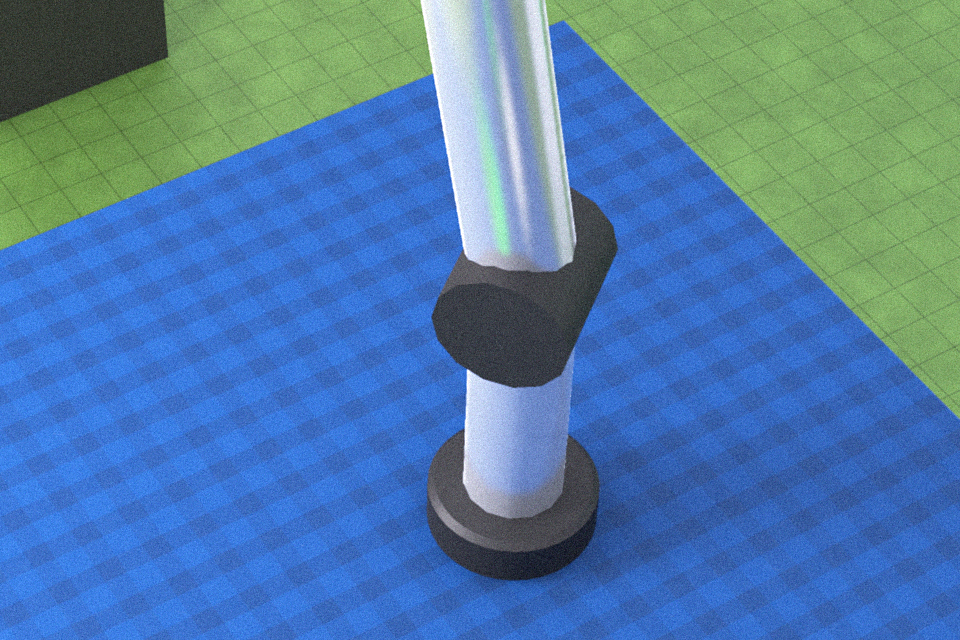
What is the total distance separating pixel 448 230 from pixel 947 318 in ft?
4.427

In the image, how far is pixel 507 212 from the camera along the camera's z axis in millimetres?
1280

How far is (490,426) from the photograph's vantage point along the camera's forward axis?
4.602ft

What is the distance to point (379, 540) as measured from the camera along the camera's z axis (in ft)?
4.875

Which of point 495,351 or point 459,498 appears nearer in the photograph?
point 495,351

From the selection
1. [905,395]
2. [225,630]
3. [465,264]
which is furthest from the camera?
[905,395]

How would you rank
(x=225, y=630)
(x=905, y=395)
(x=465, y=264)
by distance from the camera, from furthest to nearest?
1. (x=905, y=395)
2. (x=225, y=630)
3. (x=465, y=264)

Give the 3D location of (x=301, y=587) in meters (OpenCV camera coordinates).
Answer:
(-0.102, 0.153, 1.461)

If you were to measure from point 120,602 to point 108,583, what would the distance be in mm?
15

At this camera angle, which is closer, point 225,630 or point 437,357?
point 225,630

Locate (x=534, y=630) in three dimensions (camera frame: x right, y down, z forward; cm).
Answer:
(3.1, 17.6, 144.6)

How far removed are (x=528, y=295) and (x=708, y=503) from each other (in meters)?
0.268

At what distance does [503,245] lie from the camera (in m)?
1.296

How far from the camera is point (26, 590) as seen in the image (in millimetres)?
1454

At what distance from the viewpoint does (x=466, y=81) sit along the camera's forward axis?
1224 millimetres

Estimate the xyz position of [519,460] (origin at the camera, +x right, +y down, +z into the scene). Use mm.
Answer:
(22, 78, 1418)

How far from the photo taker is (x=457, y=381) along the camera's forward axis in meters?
1.571

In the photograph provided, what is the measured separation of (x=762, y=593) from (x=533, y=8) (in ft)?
1.390

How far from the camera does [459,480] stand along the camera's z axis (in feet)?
4.832

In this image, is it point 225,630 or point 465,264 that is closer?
point 465,264

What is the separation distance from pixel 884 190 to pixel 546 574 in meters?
1.649

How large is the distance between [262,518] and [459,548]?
12.2 centimetres

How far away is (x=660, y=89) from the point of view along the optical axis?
3.135 m
